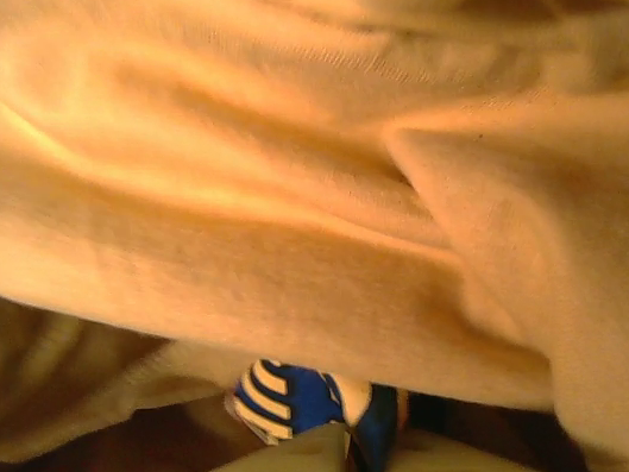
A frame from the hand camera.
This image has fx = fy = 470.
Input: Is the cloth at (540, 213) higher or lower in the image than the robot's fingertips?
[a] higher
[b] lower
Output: [a]
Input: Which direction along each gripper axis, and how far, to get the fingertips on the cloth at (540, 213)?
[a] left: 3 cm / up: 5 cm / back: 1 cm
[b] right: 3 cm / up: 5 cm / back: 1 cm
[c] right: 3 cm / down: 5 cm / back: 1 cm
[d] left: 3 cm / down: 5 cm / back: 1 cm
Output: [b]
